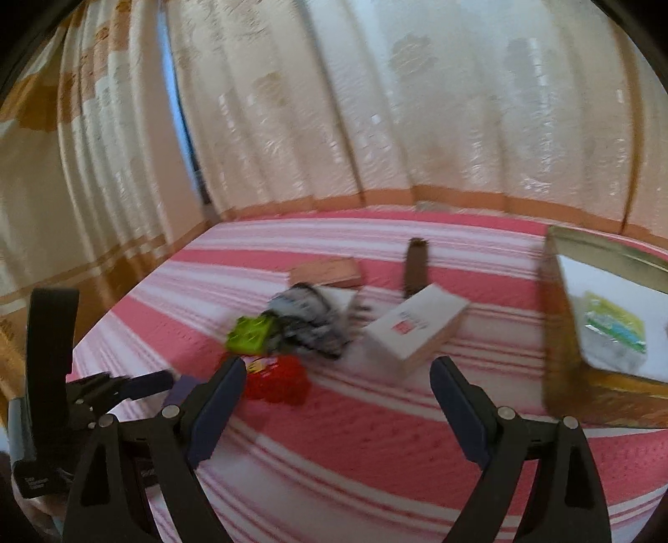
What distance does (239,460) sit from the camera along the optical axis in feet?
0.44

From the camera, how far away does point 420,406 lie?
0.15 m

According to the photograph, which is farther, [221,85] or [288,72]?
[221,85]

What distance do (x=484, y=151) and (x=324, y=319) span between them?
1.114ft

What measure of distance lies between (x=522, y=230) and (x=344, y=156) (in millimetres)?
306

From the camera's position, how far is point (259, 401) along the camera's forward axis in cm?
17.2

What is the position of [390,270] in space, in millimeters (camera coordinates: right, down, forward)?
(59, -18, 280)

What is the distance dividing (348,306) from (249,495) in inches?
6.45

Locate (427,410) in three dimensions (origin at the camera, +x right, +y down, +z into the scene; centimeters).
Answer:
(5.8, 7.9, 14.4)

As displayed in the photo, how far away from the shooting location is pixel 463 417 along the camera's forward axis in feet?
0.24

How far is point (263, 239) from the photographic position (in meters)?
0.43

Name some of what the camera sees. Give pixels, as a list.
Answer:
- gold tin [562,334]
- green packet [612,326]

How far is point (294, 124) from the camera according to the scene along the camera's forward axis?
1.227 ft

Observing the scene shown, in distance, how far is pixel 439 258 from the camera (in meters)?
0.28

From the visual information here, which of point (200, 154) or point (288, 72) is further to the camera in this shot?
point (200, 154)

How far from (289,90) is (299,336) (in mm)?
389

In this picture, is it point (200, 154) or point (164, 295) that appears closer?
point (164, 295)

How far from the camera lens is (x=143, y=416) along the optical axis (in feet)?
0.55
